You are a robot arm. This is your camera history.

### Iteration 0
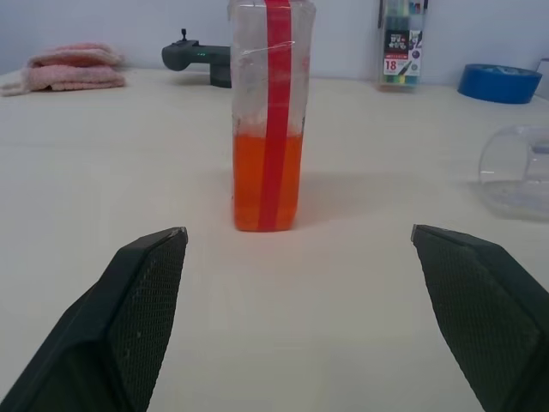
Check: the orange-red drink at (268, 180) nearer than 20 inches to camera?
Yes

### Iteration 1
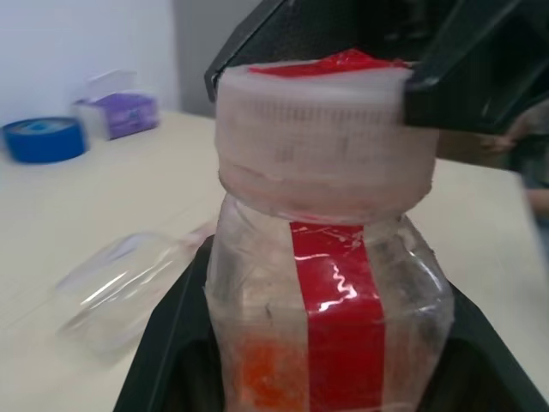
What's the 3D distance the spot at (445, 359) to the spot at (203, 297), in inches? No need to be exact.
About 2 inches.
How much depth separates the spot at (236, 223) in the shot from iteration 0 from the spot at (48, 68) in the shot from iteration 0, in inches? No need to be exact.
Approximately 11 inches.
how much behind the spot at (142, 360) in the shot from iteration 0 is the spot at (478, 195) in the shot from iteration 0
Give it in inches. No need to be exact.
Around 8 inches, I think.

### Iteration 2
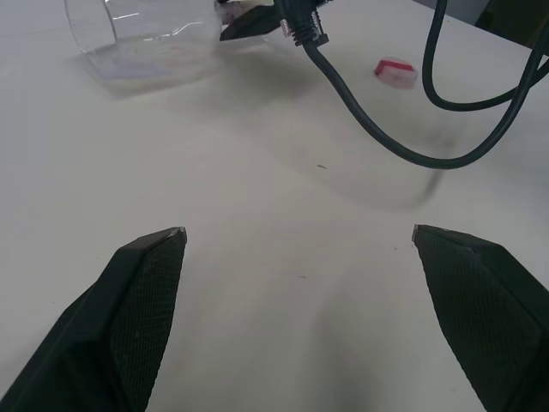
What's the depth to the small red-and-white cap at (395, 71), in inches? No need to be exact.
Its depth is about 12 inches.
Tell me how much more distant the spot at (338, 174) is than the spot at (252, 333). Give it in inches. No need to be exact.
About 3 inches further away.

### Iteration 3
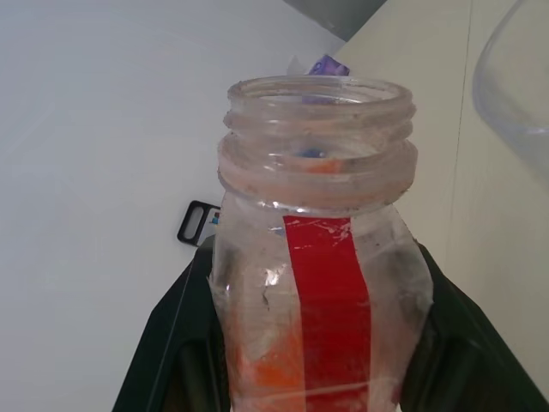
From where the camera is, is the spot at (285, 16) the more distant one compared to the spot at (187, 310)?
Yes
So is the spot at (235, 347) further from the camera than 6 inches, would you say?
No
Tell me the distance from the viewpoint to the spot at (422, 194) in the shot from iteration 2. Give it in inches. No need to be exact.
About 8 inches from the camera.
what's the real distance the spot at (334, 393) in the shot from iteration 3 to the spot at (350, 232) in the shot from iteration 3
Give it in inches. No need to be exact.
~1 inch
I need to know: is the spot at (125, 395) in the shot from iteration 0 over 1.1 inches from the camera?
Yes
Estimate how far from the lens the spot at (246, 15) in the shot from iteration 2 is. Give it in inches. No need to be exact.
It's roughly 10 inches from the lens.
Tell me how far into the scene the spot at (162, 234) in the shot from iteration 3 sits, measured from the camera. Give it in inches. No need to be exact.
The depth is 23 inches.
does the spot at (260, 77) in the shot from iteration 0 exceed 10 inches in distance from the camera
No
